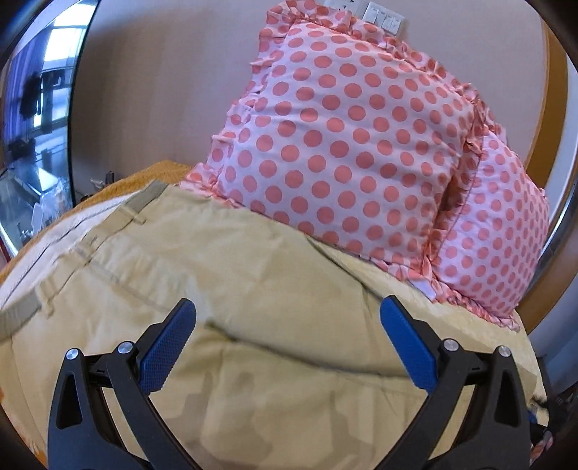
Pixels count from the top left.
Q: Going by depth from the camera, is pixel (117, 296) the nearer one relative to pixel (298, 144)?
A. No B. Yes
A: B.
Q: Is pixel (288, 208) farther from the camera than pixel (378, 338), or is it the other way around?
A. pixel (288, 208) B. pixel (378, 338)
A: A.
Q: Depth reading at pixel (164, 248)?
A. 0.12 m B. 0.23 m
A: B.
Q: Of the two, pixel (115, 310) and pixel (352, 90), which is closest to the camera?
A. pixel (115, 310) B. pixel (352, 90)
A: A.
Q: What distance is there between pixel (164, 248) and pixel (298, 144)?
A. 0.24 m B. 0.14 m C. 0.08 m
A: A.
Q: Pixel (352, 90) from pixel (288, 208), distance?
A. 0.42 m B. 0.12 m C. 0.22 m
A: C.
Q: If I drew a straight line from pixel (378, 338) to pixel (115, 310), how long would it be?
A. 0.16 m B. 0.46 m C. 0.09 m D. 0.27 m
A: D.
